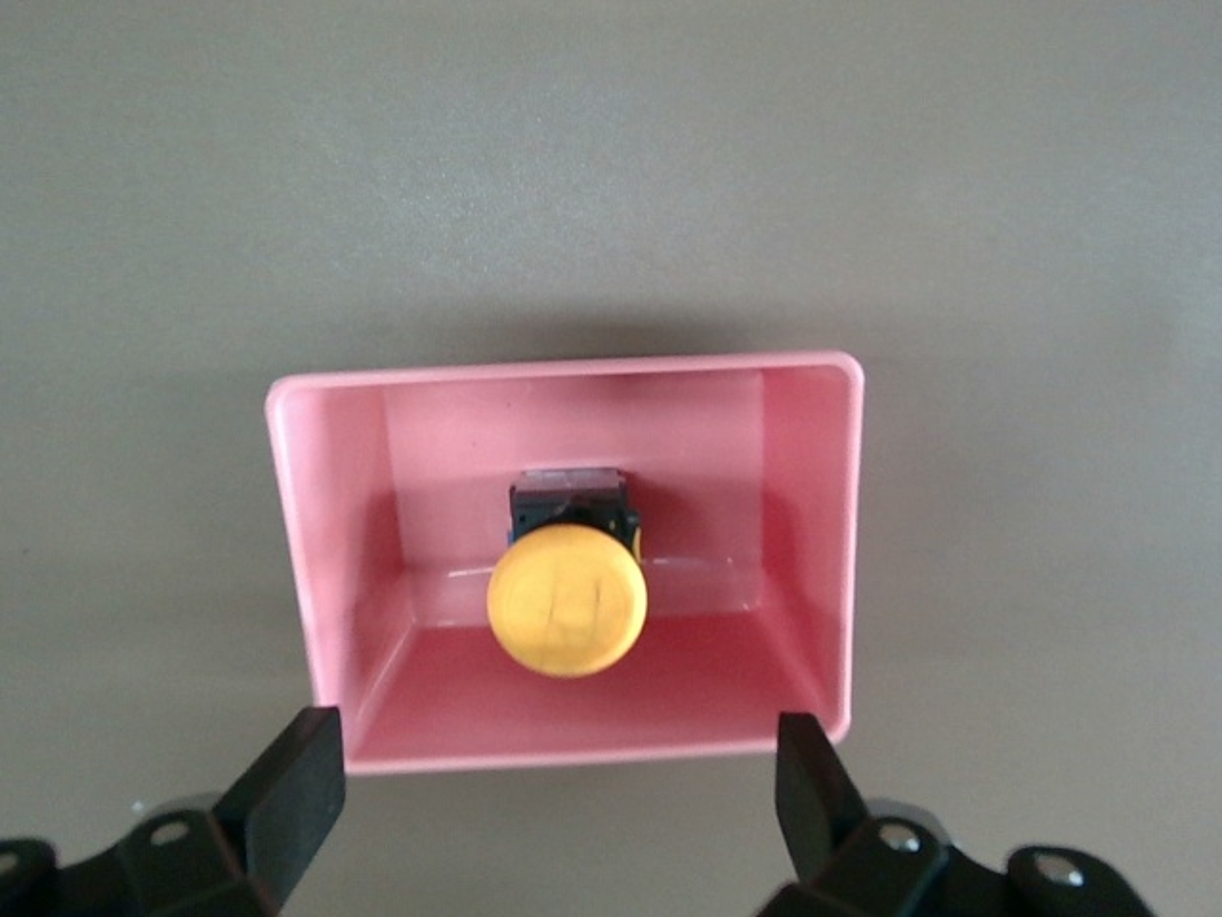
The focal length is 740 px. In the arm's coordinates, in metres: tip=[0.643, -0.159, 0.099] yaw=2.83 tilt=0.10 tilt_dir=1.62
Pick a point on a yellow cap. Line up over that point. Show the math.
Yellow cap: pixel (566, 591)
Where the gripper would land: (568, 682)
Gap right in the image ≈ 0.001 m
Gap up in the image ≈ 0.024 m
Image right, in the arm's axes = (cos(yaw), sin(yaw)) = (cos(2.83), sin(2.83)) = (-0.952, 0.307)
Image up, in the arm's axes = (-sin(yaw), cos(yaw)) = (-0.307, -0.952)
Move = gap right * image right + gap up * image up = 0.001 * (-0.952, 0.307) + 0.024 * (-0.307, -0.952) = (-0.008, -0.023) m
Goal = tip + move = (0.643, -0.159) + (-0.008, -0.023) = (0.635, -0.182) m
Length of the move = sqrt((-0.008)^2 + (-0.023)^2) = 0.024 m
Lined up before the move (within 0.02 m)? 0.024 >= 0.02, so no
